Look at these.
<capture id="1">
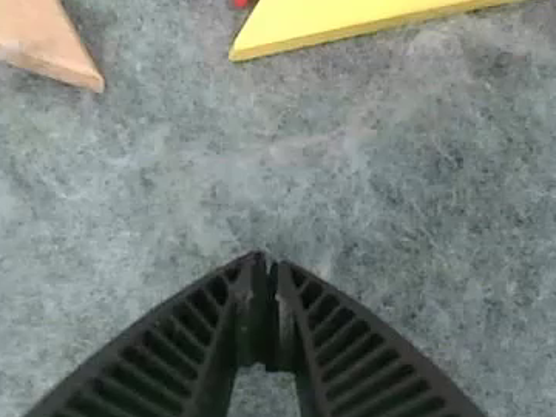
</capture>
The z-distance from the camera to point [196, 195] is fifteen centimetres.
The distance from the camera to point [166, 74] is fifteen centimetres.
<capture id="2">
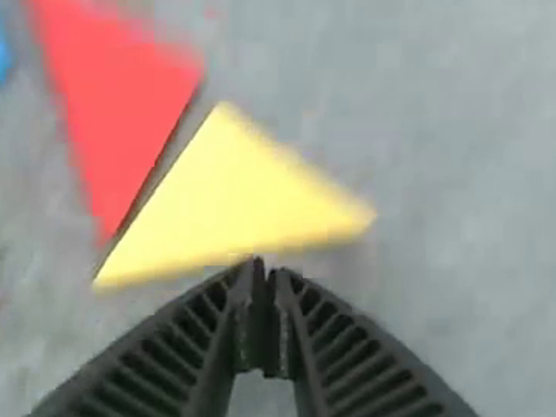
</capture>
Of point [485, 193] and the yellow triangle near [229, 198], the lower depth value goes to the yellow triangle near [229, 198].
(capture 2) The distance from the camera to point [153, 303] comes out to twenty-two centimetres.
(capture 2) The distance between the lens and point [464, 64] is thirty centimetres.
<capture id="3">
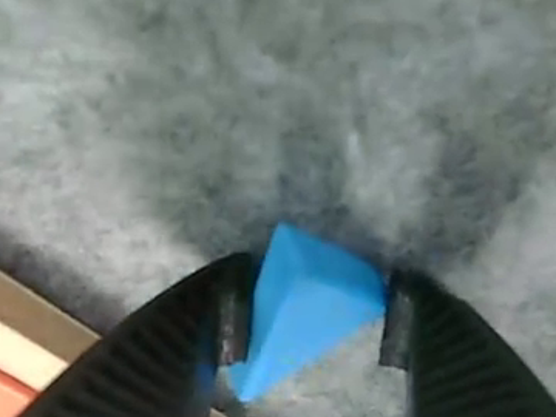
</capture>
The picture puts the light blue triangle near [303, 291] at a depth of eleven centimetres.
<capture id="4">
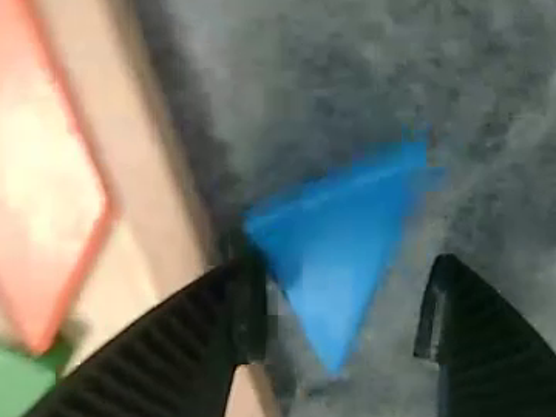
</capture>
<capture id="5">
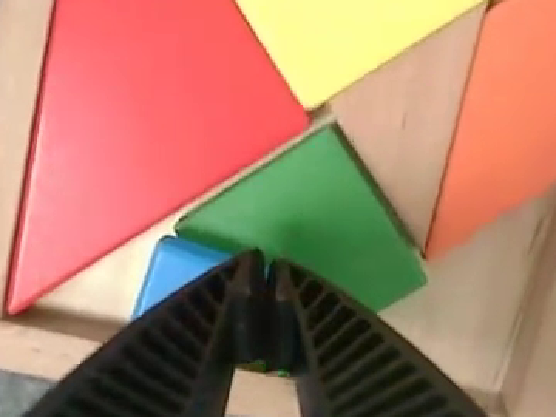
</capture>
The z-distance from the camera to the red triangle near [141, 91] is thirteen centimetres.
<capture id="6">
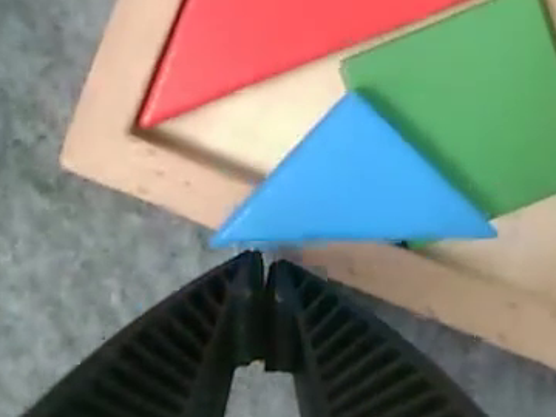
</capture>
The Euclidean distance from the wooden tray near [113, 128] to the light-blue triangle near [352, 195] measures four centimetres.
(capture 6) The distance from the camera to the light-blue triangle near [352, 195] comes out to twelve centimetres.
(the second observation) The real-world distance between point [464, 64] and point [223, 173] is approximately fourteen centimetres.
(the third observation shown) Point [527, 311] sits twelve centimetres from the camera.
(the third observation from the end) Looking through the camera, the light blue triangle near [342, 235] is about eleven centimetres away.
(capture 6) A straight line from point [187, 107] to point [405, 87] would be four centimetres long.
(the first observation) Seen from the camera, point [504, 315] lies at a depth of sixteen centimetres.
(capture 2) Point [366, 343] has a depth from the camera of eleven centimetres.
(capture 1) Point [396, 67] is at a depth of sixteen centimetres.
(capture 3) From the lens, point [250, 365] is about twelve centimetres away.
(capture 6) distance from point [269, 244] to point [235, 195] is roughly one centimetre
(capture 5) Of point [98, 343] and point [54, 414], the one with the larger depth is point [98, 343].
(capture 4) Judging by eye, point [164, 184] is eleven centimetres from the camera.
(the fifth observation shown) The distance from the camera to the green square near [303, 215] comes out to thirteen centimetres.
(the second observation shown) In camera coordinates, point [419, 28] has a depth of thirty centimetres.
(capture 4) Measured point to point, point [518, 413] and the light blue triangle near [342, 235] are four centimetres apart.
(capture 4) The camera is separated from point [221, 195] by twelve centimetres.
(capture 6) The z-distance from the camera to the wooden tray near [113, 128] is twelve centimetres.
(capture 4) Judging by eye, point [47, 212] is eleven centimetres from the camera.
